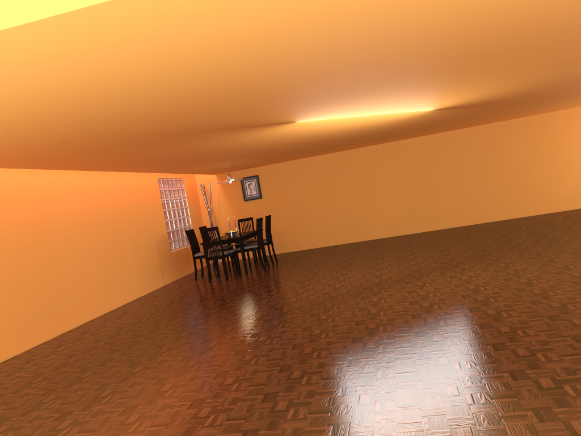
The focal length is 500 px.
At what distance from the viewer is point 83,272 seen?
236 inches

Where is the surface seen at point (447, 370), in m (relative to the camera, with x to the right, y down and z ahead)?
(0.83, 0.80, 2.65)

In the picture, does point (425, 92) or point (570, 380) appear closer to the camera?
point (570, 380)

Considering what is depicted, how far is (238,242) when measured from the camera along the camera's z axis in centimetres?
757

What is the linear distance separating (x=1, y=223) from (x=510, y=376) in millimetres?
4609

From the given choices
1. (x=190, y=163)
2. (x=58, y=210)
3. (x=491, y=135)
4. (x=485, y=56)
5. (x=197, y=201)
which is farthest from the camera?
(x=197, y=201)

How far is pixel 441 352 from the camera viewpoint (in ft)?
9.60

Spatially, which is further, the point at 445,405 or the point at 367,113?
the point at 367,113

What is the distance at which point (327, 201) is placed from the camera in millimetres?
9469

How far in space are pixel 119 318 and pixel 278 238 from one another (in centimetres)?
435

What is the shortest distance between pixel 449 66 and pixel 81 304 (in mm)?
4735

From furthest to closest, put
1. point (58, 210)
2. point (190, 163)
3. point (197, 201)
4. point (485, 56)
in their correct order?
point (197, 201) > point (190, 163) > point (58, 210) > point (485, 56)

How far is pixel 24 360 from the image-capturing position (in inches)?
178

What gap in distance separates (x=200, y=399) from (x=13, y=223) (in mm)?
3272

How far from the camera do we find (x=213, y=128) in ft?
13.9

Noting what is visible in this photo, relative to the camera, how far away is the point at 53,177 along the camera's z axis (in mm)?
5712

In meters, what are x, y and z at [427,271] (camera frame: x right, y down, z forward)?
(1.47, 0.58, 5.41)

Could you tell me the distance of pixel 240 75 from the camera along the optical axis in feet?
8.70

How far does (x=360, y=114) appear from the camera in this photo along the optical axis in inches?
193

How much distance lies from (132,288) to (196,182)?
341 cm

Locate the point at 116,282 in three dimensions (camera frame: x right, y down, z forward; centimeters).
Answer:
(-229, 85, 662)

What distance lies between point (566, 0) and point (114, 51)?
6.62 feet

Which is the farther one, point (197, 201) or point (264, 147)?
point (197, 201)
